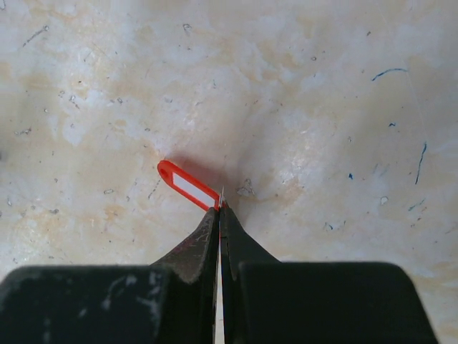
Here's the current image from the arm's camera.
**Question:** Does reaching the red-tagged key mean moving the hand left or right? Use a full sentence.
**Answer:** Compared with the jaws, the red-tagged key is off to the left.

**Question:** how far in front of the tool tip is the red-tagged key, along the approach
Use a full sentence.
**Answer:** For the fingertips to be even with the red-tagged key, the arm must advance 0.8 in.

